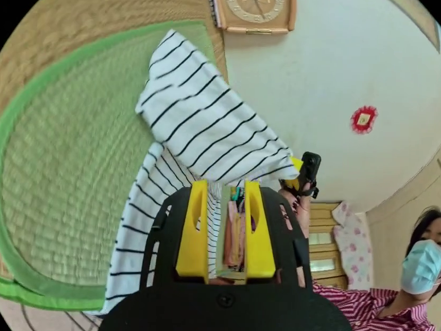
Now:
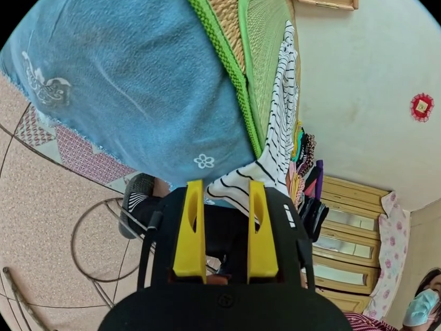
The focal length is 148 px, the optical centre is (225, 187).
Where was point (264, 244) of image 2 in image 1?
moved
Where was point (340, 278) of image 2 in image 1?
hidden
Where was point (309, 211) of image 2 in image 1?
hidden
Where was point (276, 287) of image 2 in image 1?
on the gripper
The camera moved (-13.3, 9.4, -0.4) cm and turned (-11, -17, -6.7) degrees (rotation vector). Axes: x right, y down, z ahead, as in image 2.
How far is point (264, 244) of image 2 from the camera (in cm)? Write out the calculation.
Same point in image 1: it moved, so can't triangulate
Depth ≈ 7.3 cm
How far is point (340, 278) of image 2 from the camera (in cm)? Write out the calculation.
Same point in image 1: hidden, so can't triangulate
Depth ≈ 120.8 cm
